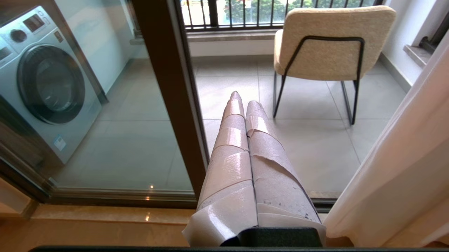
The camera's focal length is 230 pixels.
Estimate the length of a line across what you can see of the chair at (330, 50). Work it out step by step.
True span ≈ 59.1 cm
Edge pixels: (279, 30), (373, 67)
Span in the image = √((373 − 279)² + (67 − 30)²) = 101 px
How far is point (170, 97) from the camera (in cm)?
66.4
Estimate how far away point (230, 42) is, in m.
2.203
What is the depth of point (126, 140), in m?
0.870
